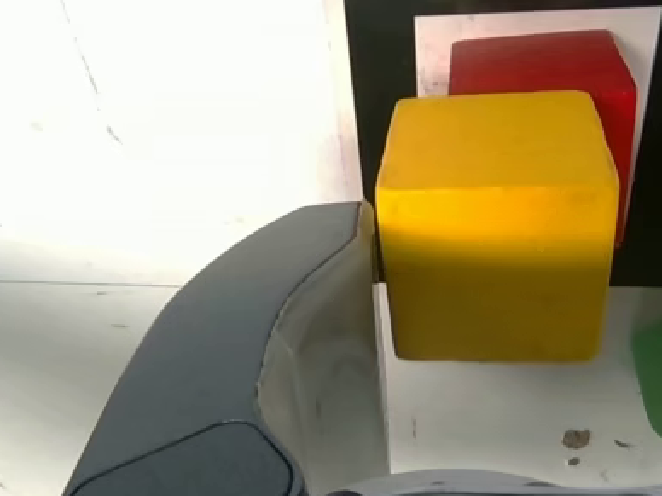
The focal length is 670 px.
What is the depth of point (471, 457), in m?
0.278
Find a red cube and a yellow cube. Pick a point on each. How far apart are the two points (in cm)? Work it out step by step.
Red cube: at (572, 60), depth ≈ 15.3 cm
Yellow cube: at (497, 184), depth ≈ 10.9 cm
Difference in the image plane ≈ 4.3 cm
Depth difference = 15.3 − 10.9 = 4.4 cm
Total distance = √(difference in the image plane² + depth difference²) = √(4.3² + 4.4²) = 6.2 cm
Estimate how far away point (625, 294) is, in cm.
21.6
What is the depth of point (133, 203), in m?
0.221
